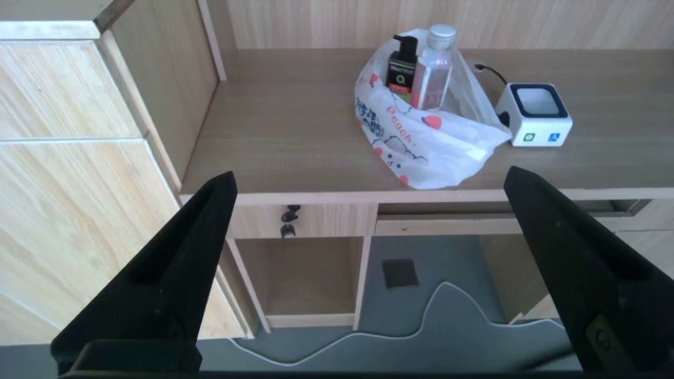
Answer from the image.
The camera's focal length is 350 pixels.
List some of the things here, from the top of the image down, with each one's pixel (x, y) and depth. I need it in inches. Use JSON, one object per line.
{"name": "clear plastic bottle", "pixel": [434, 66], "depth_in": 19.5}
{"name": "wooden cabinet", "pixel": [104, 103], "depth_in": 15.5}
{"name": "white plastic bag", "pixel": [425, 150], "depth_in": 19.6}
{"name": "wooden cabinet", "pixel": [314, 220], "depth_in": 23.0}
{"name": "wooden cabinet", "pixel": [316, 281], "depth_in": 39.4}

